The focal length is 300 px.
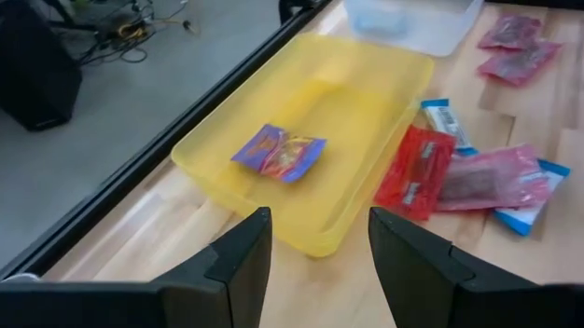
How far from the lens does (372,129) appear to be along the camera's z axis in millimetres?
370

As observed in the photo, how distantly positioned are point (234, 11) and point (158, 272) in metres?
2.77

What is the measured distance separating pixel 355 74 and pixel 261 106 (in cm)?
13.4

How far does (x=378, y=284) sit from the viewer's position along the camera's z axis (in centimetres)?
25.6

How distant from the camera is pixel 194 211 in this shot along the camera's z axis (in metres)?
0.33

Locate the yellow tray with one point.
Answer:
[367,99]

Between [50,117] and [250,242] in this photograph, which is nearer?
[250,242]

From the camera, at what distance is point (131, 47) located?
8.146 feet

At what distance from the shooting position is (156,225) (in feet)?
1.08

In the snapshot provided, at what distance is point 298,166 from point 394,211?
110 millimetres

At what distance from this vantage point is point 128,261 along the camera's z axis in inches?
12.08

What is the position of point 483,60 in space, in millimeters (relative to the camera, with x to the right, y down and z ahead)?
(270, -146, 421)

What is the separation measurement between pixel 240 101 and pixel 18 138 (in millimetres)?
2247

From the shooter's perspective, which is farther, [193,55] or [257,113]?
[193,55]

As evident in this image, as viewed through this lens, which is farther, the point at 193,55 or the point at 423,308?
the point at 193,55

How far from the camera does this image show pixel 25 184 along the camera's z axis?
63.43 inches

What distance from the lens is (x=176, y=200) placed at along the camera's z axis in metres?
0.35

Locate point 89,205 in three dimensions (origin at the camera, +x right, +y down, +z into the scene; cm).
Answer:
(-23.2, 4.7, 34.4)
